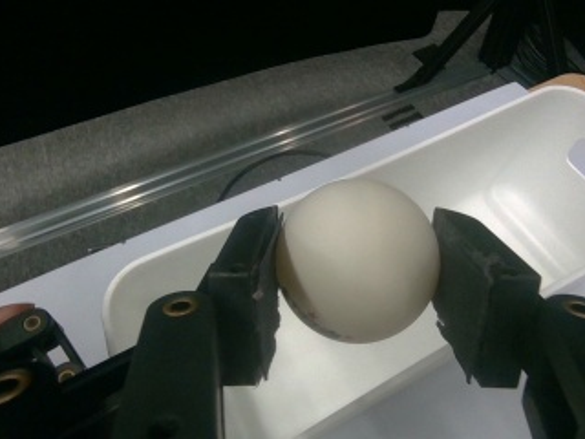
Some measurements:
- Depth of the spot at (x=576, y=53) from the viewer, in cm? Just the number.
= 117.6
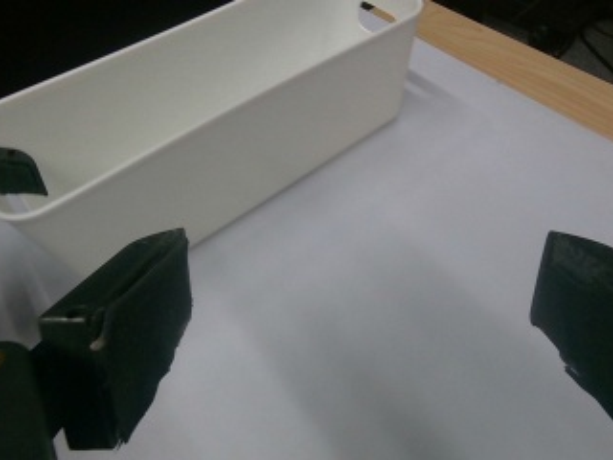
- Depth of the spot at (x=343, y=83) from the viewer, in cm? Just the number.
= 26.5
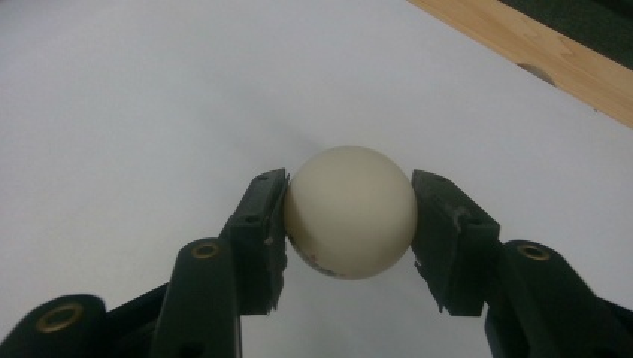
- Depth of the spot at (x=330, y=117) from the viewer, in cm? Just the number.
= 23.7
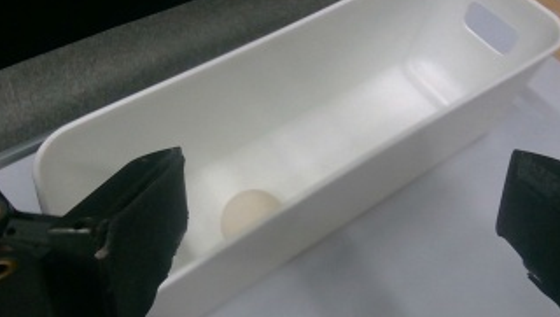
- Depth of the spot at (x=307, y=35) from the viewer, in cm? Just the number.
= 22.7
